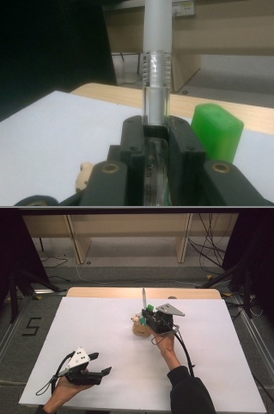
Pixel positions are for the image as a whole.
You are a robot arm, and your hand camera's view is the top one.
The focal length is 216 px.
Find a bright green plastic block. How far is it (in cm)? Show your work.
Location: (216, 132)
Edge pixels: (191, 125), (239, 138)
Span in pixels = sqrt((239 - 191)^2 + (138 - 125)^2) = 50 px
True span: about 2.2 cm
Distance = focal length * true span / span in pixels = 216 * 2.2 / 50 = 9.5 cm
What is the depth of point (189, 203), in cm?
7.5
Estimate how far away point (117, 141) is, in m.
0.305
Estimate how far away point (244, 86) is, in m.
1.668
